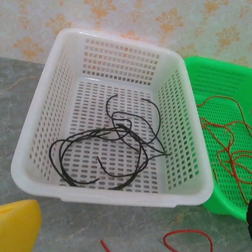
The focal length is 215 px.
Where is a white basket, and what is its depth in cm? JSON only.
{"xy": [113, 193], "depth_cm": 25.7}
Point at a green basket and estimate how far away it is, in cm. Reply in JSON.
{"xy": [222, 68], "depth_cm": 52.6}
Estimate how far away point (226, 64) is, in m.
0.526
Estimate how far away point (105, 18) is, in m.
0.430
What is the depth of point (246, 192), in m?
0.432
